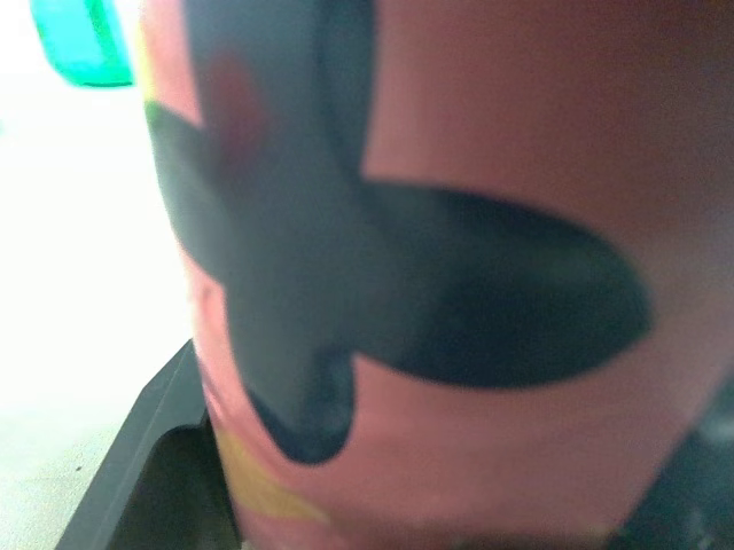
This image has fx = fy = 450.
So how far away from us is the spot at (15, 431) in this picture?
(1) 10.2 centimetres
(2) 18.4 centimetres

1

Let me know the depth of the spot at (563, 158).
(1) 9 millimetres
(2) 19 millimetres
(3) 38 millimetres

3

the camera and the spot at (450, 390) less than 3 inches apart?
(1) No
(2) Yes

2

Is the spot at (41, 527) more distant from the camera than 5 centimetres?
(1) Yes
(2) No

1

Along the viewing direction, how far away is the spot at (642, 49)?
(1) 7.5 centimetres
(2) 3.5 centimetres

2

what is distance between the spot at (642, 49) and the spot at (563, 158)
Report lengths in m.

0.010 metres

